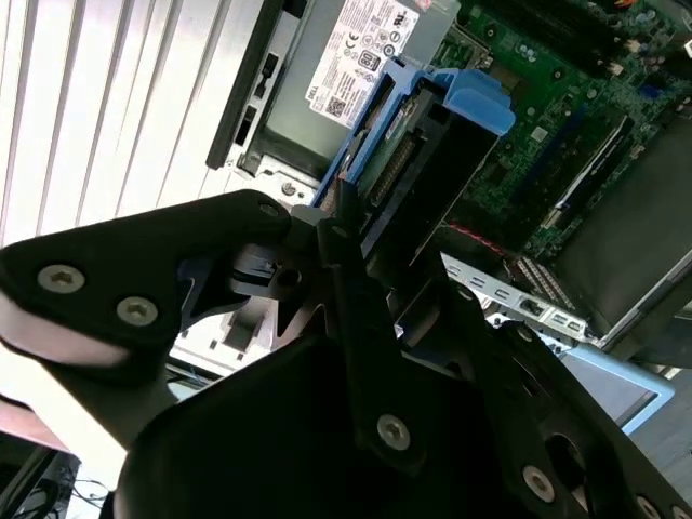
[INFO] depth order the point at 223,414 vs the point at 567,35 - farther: The point at 567,35.
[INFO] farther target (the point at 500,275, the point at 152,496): The point at 500,275.
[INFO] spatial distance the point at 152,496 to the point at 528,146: 44.2 cm.
